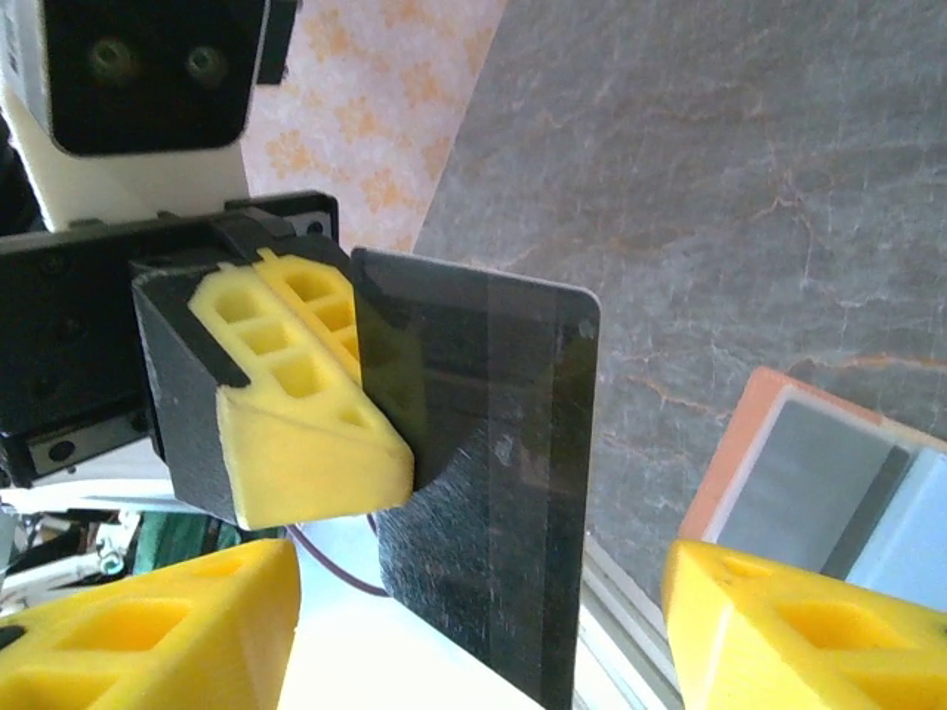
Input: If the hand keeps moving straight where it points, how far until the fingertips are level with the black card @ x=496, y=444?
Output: Around 1.3 cm forward.
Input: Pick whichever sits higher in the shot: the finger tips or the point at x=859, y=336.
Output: The point at x=859, y=336 is higher in the shot.
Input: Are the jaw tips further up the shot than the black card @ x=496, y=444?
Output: No.
